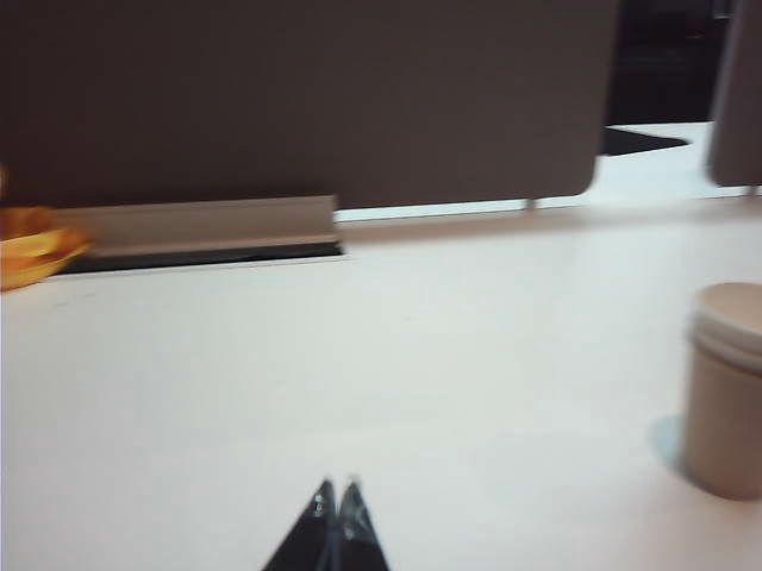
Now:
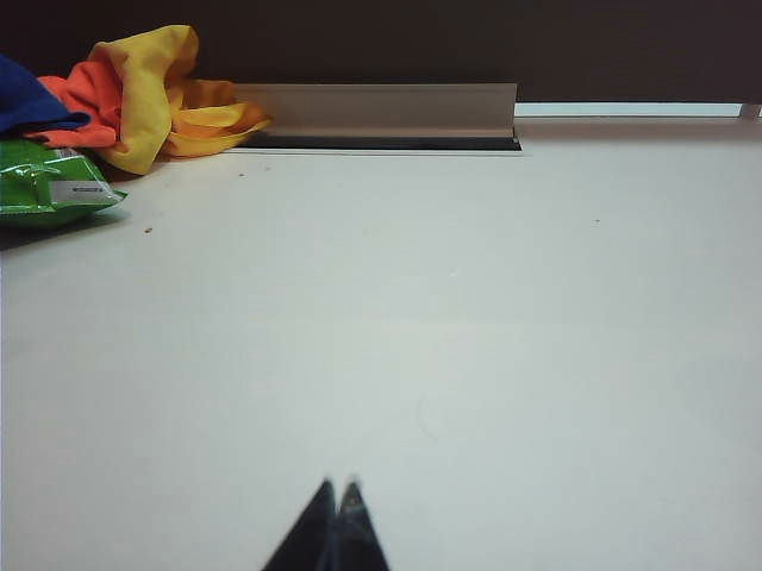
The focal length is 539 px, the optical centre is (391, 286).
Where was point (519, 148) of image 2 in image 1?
[342, 252]
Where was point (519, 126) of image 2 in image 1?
[340, 231]
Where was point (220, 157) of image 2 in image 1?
[41, 286]
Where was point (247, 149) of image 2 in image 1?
[70, 275]
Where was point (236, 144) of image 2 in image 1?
[58, 271]
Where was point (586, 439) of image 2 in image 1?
[389, 535]
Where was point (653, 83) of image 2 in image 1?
[449, 187]
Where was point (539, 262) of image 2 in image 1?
[356, 364]
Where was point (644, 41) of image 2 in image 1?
[436, 154]
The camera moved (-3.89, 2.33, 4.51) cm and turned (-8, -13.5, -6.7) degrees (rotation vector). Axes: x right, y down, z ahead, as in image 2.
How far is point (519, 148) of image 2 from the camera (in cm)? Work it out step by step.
Same point in image 1: (342, 252)
Lens distortion: small
Without the rotation = (342, 252) rotated by (8, 13.5, 6.7) degrees = (479, 176)
Disparity in x = 479 - 519 = -40 px
Pixels from centre = 479 - 391 = 88 px
Depth = (focal length * move right - pixels from centre * move ahead) / disparity = (539 * (-3.89) - 88 * 4.51) / (-40) = (-2096.71 - 396.88) / (-40) = -2493.59 / (-40) = 62.3 cm
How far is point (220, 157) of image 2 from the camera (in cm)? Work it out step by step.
Same point in image 1: (41, 286)
Lens distortion: small
Without the rotation = (41, 286) rotated by (8, 13.5, 6.7) degrees = (203, 184)
Disparity in y = 184 - 157 = 27 px
Pixels from centre = 184 - 286 = -102 px
Depth = (focal length * move down - pixels from centre * move ahead) / disparity = (539 * 2.33 - (-102) * 4.51) / 27 = (1255.87 - (-460.02)) / 27 = 1715.89 / 27 = 63.6 cm
